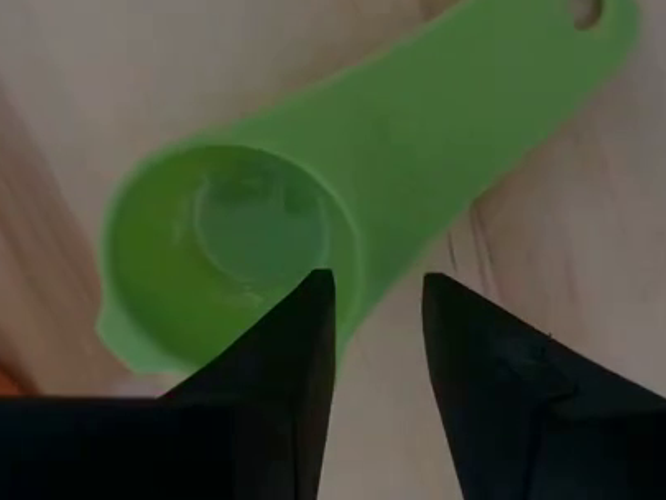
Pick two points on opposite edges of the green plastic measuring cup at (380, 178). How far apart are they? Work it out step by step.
True size ~ 13.6 cm
Opposite edges: (97, 330), (630, 45)
Size in pixels = sqrt((630 - 97)**2 + (330 - 45)**2) = 604 px
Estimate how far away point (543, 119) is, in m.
0.112
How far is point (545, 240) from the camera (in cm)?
13.7
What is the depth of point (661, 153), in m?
0.124
